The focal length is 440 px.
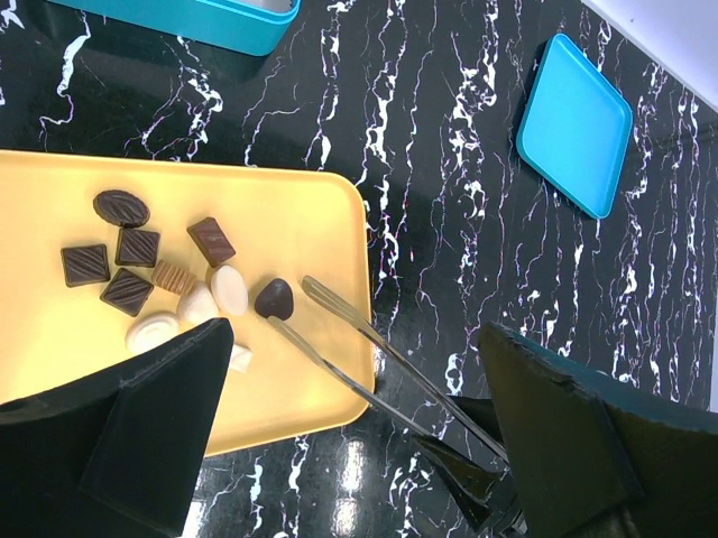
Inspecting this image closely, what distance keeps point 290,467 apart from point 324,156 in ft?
0.90

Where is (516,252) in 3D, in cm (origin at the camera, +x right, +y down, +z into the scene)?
(18.3, -2.4, 51.2)

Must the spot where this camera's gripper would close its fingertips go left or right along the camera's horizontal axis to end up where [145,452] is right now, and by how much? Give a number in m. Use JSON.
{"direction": "left", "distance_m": 0.043}

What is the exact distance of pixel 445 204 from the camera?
46.2 centimetres

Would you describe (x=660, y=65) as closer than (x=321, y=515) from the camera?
No

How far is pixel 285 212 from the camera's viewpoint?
1.222 ft

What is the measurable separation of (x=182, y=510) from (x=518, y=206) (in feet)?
1.60

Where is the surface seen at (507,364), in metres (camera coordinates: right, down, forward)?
(0.041, 0.026, 0.123)

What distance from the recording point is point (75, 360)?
0.972 ft

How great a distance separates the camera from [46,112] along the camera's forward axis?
0.29m

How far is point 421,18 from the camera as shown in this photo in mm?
455

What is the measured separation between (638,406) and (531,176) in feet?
1.64

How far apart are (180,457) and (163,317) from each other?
9.01 inches

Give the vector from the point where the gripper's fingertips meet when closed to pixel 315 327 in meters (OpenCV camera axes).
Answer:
(-0.037, 0.028, 0.234)

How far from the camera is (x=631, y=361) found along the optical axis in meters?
0.62

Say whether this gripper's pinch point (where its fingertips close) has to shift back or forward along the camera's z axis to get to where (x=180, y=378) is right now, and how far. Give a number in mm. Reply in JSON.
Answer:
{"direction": "back", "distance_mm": 42}

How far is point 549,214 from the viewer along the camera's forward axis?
21.35 inches

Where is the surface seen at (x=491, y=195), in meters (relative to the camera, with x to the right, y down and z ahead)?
(0.149, -0.088, 0.496)

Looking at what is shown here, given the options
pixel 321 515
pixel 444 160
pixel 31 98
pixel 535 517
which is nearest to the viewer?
pixel 535 517

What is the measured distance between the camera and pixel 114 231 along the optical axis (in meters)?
0.31

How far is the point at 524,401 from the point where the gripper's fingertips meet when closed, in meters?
0.06

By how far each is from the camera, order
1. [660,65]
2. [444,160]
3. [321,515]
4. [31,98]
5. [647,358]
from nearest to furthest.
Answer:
[31,98] → [321,515] → [444,160] → [647,358] → [660,65]

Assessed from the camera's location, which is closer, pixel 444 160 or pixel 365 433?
pixel 365 433

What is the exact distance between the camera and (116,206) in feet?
0.98

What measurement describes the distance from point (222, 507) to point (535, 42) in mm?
610

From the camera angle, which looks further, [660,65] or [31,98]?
[660,65]

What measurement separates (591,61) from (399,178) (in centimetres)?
38.0
